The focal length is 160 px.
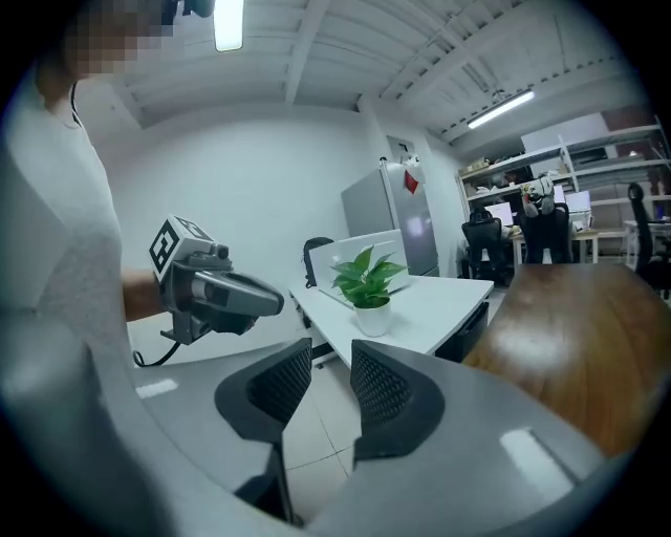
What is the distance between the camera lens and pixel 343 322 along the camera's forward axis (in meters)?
0.490

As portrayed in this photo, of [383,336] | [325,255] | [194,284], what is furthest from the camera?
[325,255]

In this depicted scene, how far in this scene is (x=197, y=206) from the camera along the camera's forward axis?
1.036 meters

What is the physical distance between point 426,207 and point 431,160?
1.326 meters

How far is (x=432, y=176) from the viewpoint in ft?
5.891

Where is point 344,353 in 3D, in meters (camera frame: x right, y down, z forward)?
(0.027, 0.202, 0.334)

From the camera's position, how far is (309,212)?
4.525 ft

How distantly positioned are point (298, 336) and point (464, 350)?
1.232 m

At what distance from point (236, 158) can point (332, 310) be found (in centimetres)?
151.0

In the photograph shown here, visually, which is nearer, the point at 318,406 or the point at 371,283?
the point at 371,283

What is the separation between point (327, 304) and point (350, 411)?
0.791 metres

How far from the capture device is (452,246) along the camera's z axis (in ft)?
6.512

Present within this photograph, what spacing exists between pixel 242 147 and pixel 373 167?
139.3cm

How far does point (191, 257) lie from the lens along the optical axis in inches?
5.92

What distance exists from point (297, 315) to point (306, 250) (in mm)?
585

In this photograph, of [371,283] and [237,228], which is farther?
[237,228]

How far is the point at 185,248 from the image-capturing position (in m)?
0.145

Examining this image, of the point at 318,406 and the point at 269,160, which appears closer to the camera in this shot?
the point at 318,406

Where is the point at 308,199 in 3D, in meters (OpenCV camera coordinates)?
(-0.214, -0.593, 1.377)

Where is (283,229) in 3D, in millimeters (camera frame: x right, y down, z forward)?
(-412, -304, 1298)

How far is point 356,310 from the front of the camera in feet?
1.255

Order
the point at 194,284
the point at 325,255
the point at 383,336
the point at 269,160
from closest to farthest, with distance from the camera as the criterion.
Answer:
1. the point at 194,284
2. the point at 383,336
3. the point at 325,255
4. the point at 269,160

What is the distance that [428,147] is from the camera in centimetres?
180.4
